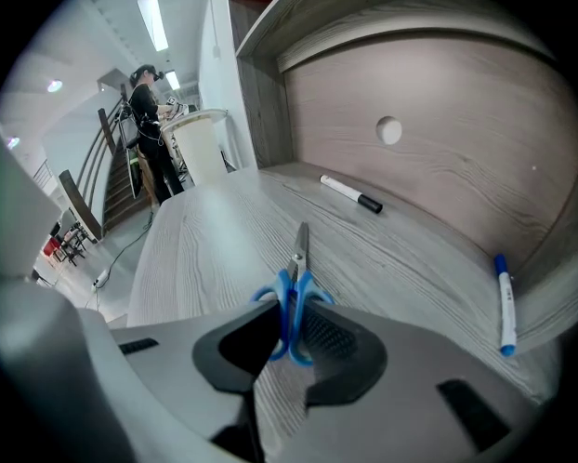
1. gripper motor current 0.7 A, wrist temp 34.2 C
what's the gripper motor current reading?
0.7 A
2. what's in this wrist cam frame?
A wooden desk with a pair of blue-handled scissors at the gripper's jaws, two markers further back, and a person standing in the background near some stairs.
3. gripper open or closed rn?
Mostly closed, with a small gap between the jaws
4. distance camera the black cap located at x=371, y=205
0.161 m
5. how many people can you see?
One
